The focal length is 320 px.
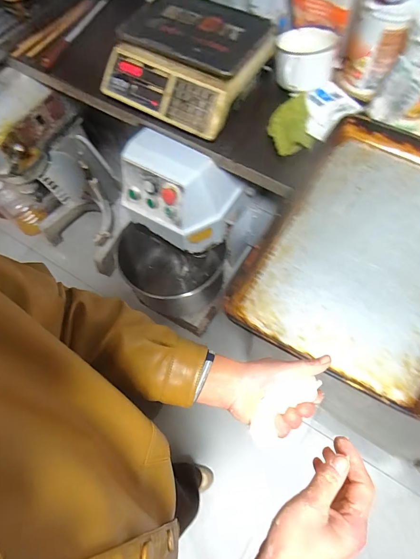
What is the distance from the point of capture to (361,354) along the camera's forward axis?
0.561 metres

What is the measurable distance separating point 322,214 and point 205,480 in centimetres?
104.3

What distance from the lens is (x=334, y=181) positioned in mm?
759

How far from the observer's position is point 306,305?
0.613 m

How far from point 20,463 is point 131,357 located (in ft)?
0.558

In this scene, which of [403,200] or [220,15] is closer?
[403,200]

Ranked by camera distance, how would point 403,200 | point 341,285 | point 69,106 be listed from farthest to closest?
point 69,106 → point 403,200 → point 341,285

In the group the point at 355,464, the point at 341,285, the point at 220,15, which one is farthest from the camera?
the point at 220,15

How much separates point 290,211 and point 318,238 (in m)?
0.086

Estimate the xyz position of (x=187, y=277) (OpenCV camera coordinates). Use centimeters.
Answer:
(-8.5, 0.4, 132.8)

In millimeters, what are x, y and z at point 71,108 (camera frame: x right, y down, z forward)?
(-465, -568, 1212)

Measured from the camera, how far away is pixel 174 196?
852mm

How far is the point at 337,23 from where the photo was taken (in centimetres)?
86.9

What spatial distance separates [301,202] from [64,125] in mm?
933

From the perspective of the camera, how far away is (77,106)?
1227 millimetres

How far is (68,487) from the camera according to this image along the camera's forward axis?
0.567 feet

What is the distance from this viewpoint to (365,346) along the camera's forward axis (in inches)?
22.35

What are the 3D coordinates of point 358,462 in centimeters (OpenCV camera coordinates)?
(13.8, 17.1, 26.3)

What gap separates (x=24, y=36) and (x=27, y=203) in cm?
82.7

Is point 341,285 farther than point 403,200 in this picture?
No

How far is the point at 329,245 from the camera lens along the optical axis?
2.240 feet

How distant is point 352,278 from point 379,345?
0.147m

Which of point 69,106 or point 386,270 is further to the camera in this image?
point 69,106
